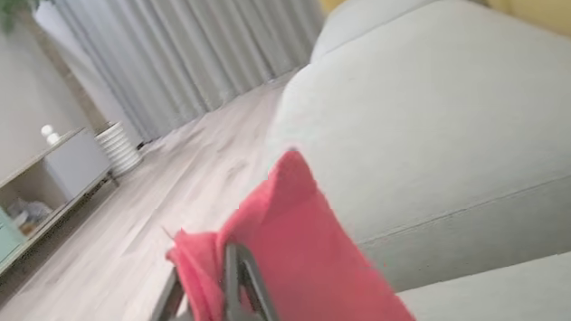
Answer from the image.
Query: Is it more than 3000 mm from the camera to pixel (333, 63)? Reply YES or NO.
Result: NO.
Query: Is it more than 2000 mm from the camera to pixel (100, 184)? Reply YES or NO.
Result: YES.
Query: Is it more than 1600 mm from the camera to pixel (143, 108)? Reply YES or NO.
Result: YES.
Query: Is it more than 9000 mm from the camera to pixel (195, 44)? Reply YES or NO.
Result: NO.
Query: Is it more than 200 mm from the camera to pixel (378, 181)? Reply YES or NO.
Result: YES.
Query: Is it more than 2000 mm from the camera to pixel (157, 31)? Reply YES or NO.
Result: YES.
